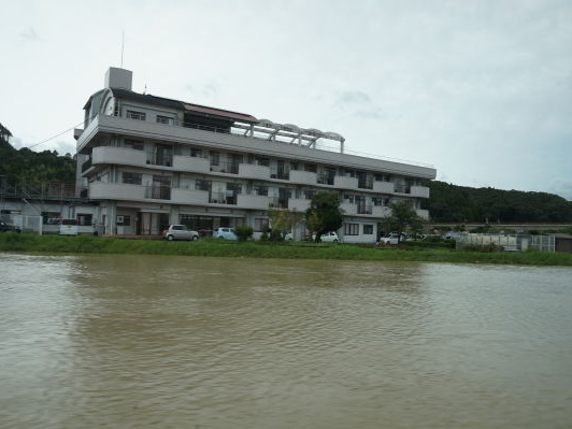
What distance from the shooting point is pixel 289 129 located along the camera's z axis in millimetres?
43906

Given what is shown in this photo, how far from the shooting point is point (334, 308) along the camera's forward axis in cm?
958

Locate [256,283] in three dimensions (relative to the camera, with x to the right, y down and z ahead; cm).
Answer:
(-83, 193, 1351)

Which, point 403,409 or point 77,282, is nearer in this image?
point 403,409

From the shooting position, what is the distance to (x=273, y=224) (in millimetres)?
31438

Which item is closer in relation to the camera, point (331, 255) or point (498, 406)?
point (498, 406)

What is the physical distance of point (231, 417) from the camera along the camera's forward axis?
3882 mm

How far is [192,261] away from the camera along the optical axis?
20941mm

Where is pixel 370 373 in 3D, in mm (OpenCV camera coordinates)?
(918, 1729, 5209)

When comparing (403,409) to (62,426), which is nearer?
(62,426)

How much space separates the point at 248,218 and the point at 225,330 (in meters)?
34.9

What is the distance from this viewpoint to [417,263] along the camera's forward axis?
997 inches

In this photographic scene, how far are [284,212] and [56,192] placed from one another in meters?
21.3

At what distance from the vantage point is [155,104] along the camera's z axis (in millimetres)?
38733

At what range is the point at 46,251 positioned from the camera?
2322 cm

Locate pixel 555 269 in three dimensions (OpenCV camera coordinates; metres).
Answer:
(14.35, 2.92, 25.39)

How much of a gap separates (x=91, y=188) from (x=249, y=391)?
33902mm

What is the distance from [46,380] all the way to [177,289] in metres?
6.91

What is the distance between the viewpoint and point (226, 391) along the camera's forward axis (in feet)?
14.7

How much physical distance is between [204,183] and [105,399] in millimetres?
36159

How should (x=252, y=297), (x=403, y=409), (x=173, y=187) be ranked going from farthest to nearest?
(x=173, y=187) → (x=252, y=297) → (x=403, y=409)

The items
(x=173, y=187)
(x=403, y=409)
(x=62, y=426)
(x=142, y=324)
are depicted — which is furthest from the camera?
(x=173, y=187)

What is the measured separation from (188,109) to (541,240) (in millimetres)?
30607
